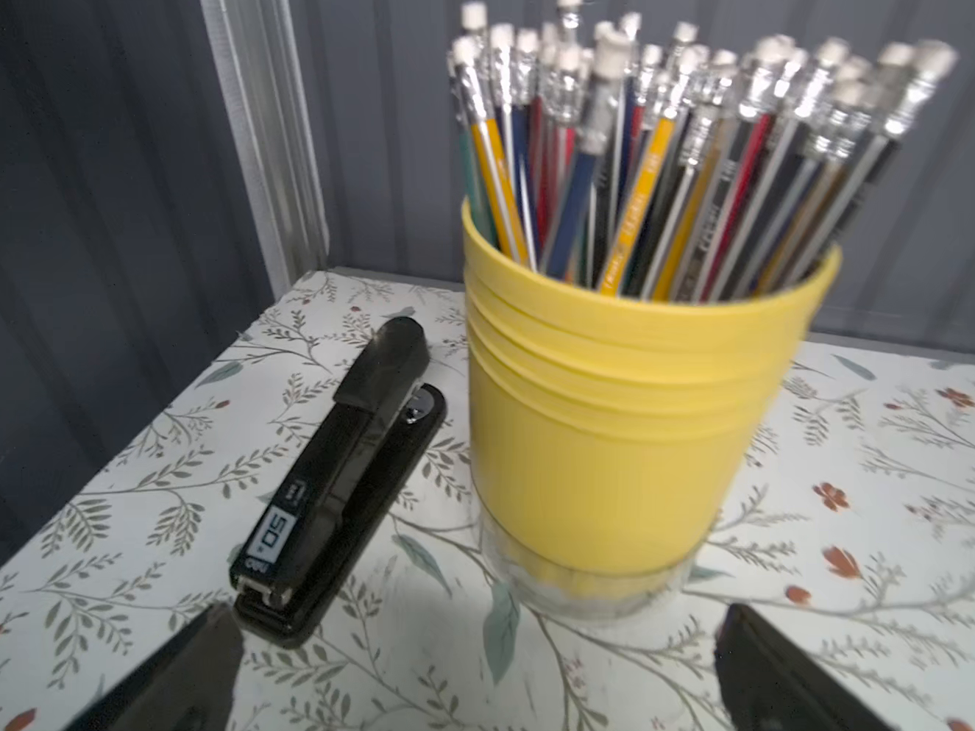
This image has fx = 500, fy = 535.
Horizontal move in the image needed to bring the yellow pencil cup at pixel (626,440) to the black stapler at pixel (339,479): left.
the depth move for the black stapler at pixel (339,479) to reach the yellow pencil cup at pixel (626,440), relative to the camera, is closer
